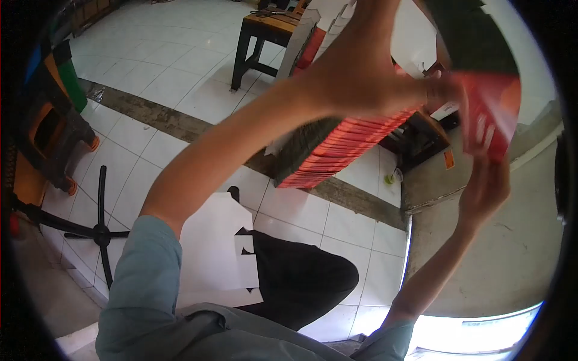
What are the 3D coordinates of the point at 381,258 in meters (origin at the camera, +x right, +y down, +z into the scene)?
(0.485, 0.422, 0.812)

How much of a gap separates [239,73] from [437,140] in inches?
43.29

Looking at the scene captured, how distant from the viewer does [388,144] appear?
110.6cm

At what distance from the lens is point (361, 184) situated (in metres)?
0.935

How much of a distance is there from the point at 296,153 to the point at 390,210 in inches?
29.40

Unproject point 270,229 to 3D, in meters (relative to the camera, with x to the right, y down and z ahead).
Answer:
(-0.071, 0.197, 0.687)

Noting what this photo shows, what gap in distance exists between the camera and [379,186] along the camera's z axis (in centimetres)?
97.7

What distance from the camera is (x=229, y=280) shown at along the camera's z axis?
45.6 cm

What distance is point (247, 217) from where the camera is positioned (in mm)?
498

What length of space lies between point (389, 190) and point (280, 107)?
107.4 centimetres

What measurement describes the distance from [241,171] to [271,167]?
0.418 feet

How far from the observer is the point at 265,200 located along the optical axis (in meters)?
0.736

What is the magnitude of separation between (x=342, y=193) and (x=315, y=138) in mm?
511

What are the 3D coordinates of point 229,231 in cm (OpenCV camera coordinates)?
(-16.2, 14.6, 47.5)

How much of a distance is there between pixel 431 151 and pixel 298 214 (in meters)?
0.853

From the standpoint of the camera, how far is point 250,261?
0.474 m

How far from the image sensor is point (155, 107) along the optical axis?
70.7 centimetres

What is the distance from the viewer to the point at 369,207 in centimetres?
90.5
